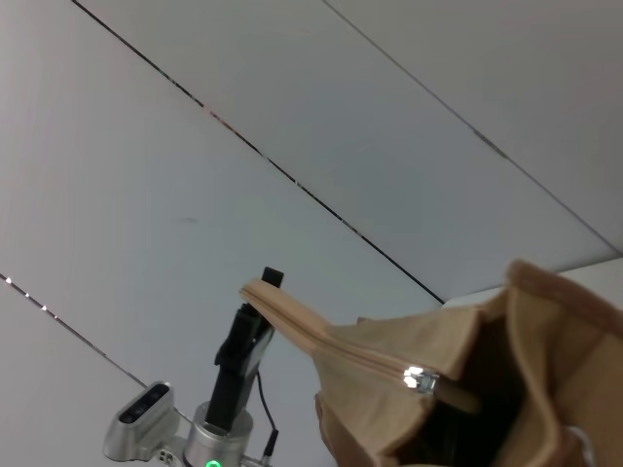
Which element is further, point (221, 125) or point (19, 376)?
point (221, 125)

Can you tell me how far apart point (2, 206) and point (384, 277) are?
597 mm

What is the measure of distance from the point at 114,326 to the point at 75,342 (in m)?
0.056

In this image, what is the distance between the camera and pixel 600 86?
61.5 cm

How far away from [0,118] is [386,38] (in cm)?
57.2

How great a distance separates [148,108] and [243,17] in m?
0.232

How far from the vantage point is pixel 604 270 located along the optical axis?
2.344 ft

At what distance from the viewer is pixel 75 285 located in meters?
0.864

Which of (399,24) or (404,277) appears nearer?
(399,24)

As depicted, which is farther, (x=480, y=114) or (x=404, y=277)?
(x=404, y=277)

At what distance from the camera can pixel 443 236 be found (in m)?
0.900

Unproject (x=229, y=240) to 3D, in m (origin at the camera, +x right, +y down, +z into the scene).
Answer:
(-0.142, 0.009, 0.940)

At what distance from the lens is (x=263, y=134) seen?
3.130 ft

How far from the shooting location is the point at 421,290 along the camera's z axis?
102.0 centimetres

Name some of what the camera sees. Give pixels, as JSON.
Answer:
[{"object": "bag", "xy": [506, 370]}, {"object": "green light", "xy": [213, 464]}]

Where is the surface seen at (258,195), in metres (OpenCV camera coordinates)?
(-0.098, -0.066, 0.967)

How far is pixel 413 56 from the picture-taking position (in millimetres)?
723

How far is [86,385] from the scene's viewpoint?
2.762 feet
